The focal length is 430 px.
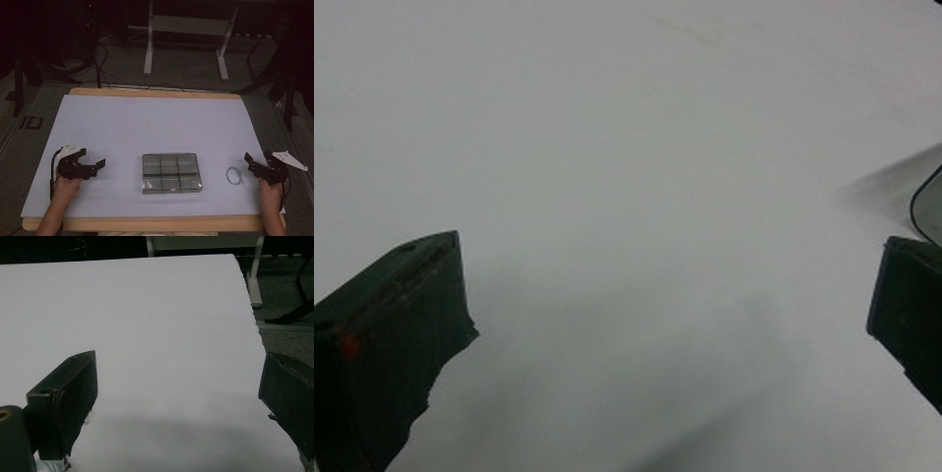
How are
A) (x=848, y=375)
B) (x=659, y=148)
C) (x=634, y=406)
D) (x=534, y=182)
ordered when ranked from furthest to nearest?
(x=659, y=148) → (x=534, y=182) → (x=848, y=375) → (x=634, y=406)

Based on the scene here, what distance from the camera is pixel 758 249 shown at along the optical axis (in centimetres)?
16.6

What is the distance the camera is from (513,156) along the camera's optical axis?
0.554ft

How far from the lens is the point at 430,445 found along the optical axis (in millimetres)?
98

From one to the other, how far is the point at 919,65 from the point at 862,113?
14.5 centimetres

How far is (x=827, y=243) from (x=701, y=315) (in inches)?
2.90

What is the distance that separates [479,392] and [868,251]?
0.16 metres

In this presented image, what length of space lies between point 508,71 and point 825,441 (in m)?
0.20

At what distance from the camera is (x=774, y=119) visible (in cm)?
23.6

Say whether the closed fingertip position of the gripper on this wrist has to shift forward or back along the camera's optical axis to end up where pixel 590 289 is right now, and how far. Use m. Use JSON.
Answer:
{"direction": "forward", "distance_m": 0.022}

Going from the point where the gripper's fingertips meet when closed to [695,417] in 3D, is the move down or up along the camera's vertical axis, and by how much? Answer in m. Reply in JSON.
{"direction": "down", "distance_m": 0.042}

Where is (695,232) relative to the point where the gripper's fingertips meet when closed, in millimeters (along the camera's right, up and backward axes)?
(16, 9, -50)

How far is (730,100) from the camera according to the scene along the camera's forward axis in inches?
9.39

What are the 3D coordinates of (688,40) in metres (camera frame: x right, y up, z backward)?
(0.040, 0.129, -0.281)

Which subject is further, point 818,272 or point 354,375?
point 818,272

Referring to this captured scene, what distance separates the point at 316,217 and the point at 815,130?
0.767 feet

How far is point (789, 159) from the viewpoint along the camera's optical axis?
0.697 feet

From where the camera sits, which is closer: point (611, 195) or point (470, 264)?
point (470, 264)

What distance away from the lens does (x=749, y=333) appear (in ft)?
0.46

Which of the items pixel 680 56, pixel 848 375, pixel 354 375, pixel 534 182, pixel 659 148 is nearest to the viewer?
pixel 354 375

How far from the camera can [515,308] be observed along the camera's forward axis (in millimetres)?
126

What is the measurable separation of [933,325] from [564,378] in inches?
3.35

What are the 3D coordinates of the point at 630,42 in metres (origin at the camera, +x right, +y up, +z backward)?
(0.002, 0.118, -0.260)

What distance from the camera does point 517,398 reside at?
10.9 cm

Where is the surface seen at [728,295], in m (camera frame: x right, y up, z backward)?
(0.035, -0.021, -0.147)

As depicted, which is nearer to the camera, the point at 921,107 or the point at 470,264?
the point at 470,264

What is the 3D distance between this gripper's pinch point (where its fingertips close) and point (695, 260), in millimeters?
43
